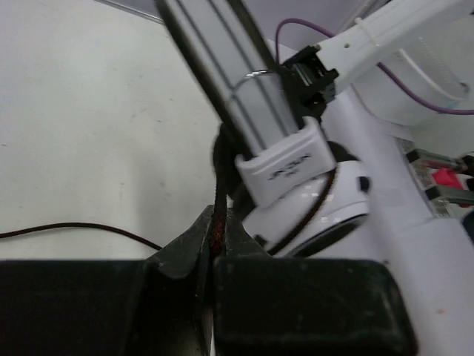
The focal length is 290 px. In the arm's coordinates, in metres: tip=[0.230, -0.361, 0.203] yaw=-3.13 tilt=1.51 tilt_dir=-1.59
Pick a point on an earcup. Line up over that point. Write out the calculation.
Earcup: at (333, 200)
Spot straight below the gripper: (136, 294)
Error right in the picture: about 0.059 m
Error up in the picture: about 0.012 m
Picture right, in the arm's axes = (cos(yaw), sin(yaw)) = (cos(-3.13), sin(-3.13)) = (-1.000, -0.012)
Picture up, in the arm's axes = (-sin(yaw), cos(yaw)) = (0.012, -1.000)
Move = error right * picture right + error up * picture up = 0.059 * (-1.000, -0.012) + 0.012 * (0.012, -1.000) = (-0.059, -0.013) m
New position = tip + move = (0.230, -0.361) + (-0.059, -0.013) = (0.171, -0.374) m
Distance to move = sqrt((-0.059)^2 + (-0.013)^2) = 0.060 m
Lined up before the move (within 0.02 m)? 0.060 >= 0.02, so no
